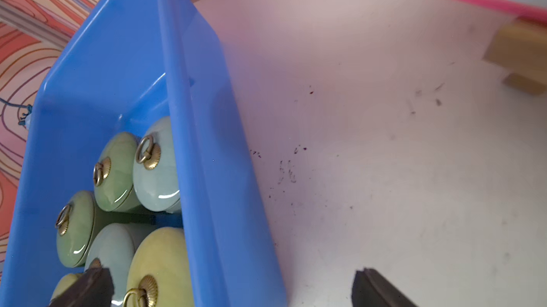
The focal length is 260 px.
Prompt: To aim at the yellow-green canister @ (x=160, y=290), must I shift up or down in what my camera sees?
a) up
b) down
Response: b) down

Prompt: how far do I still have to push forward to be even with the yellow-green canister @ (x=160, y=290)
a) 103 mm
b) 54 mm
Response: b) 54 mm

